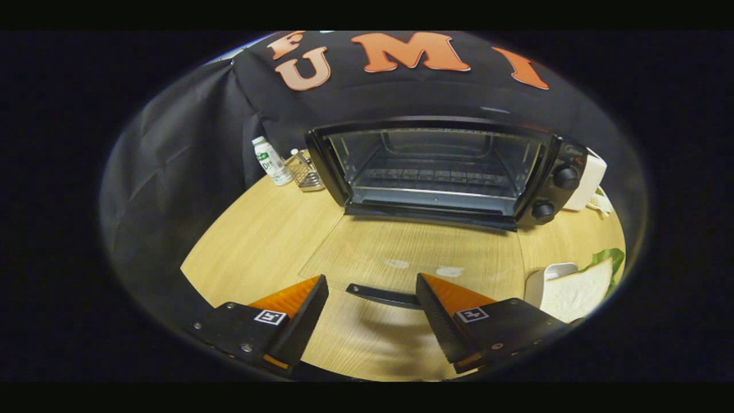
The 3D distance between the white bottle @ (270, 160) and the dark door handle @ (381, 295) comes to 52.1 cm.
Going straight from the wooden counter @ (258, 241) to the surface at (398, 179) covers 35.3 cm.
Going straight from the surface at (332, 155) to the surface at (343, 295) covers 23.8 cm.
In this image, the depth of the white bottle @ (270, 160) is roughly 49.4 cm.
The wooden counter @ (258, 241) is at a depth of 38.4 cm.
A string stretched from the surface at (336, 280) to the surface at (269, 159) would measure 45.7 cm.
